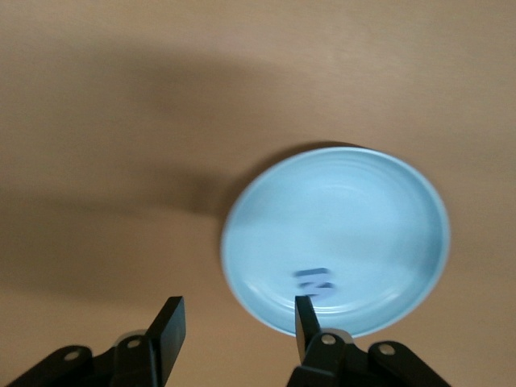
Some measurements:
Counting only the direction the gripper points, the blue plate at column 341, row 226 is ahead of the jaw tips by 12.6cm.
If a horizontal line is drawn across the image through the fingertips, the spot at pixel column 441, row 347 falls below it.
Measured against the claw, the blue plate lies right.
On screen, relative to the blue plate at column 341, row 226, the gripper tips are lower.
